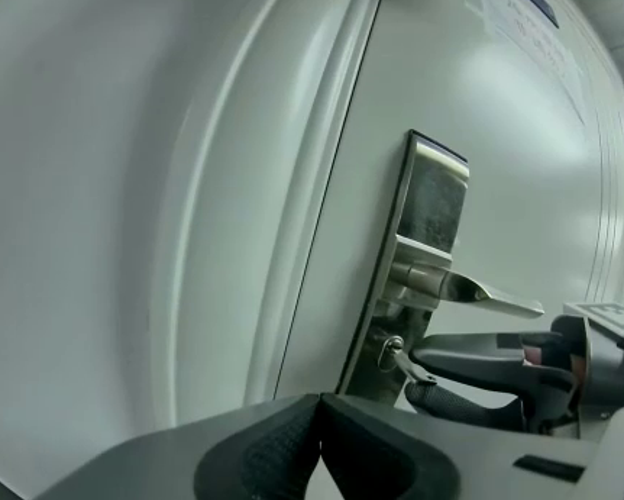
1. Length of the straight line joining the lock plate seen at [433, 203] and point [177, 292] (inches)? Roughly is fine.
Roughly 9 inches in a straight line.
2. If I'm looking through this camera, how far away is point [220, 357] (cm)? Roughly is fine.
Looks like 15 centimeters.
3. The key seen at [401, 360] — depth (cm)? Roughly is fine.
Roughly 17 centimeters from the viewpoint.
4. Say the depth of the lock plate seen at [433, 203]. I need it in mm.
Looks like 181 millimeters.
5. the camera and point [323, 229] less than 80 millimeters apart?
Nope.
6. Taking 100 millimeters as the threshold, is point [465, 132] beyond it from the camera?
Yep.
